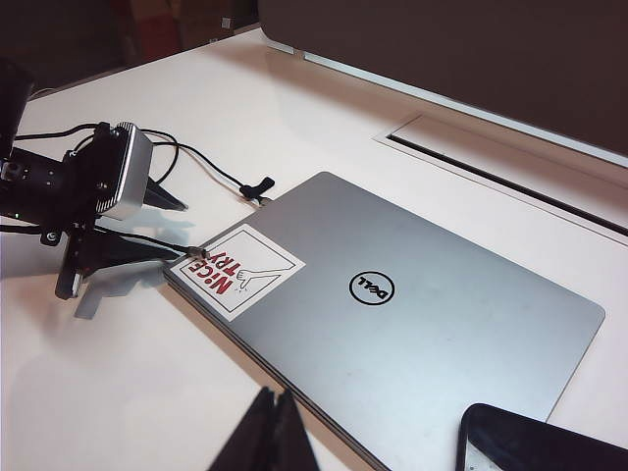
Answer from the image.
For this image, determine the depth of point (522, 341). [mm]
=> Depth: 354 mm.
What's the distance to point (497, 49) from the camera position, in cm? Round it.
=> 60 cm or so.
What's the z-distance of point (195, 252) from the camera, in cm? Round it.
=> Somewhere near 42 cm.
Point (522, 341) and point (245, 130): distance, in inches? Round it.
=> About 19 in apart.
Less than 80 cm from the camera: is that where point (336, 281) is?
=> yes
